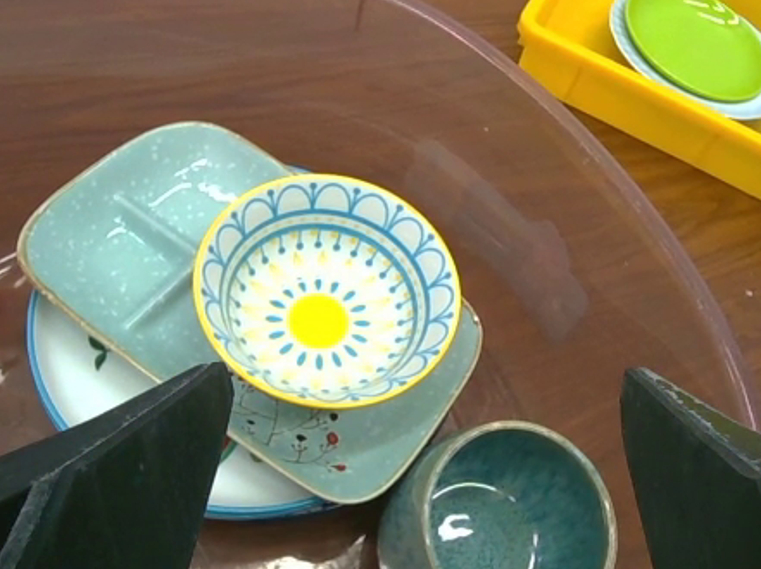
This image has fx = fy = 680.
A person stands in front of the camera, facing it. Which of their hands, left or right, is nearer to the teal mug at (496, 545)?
left
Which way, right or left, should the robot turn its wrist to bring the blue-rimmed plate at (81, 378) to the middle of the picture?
left
